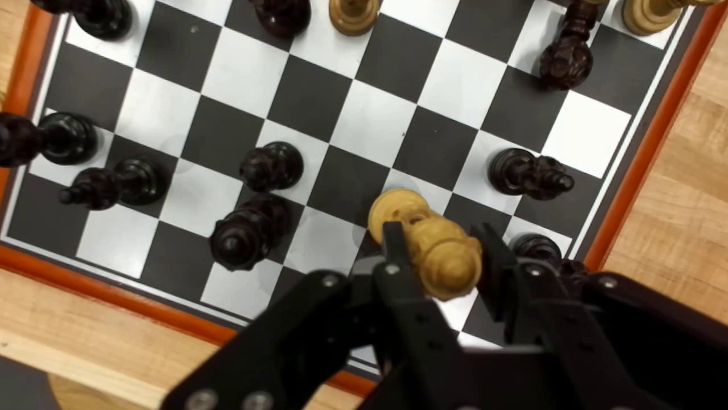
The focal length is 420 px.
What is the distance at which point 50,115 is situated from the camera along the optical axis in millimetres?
236

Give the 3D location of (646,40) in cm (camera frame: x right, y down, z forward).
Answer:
(16.1, -9.4, 23.8)

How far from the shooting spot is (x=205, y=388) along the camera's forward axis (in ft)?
0.26

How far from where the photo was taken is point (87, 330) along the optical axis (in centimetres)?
28.4

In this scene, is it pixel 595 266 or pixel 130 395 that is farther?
pixel 130 395

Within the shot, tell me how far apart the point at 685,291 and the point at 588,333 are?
25.8 cm

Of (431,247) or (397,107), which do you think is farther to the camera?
(397,107)

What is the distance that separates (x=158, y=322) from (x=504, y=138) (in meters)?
0.25

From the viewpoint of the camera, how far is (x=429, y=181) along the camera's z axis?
0.824ft

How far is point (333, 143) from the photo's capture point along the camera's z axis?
0.25 m

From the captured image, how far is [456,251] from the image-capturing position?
0.14m

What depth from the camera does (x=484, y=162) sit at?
0.25 m

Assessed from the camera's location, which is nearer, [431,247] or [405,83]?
[431,247]

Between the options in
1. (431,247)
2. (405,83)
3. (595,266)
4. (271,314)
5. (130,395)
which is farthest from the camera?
(130,395)

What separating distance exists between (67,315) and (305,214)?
179 millimetres

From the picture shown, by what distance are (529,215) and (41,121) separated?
287mm

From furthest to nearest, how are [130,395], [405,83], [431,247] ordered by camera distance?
[130,395] > [405,83] > [431,247]

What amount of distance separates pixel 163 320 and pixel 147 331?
0.02 meters

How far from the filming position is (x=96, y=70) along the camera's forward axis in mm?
241

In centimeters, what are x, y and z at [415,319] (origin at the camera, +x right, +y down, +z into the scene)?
(1.1, 2.6, 9.5)

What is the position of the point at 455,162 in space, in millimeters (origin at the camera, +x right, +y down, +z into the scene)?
(54, -26, 249)

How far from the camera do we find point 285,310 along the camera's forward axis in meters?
0.10

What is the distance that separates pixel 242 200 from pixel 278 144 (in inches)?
1.67
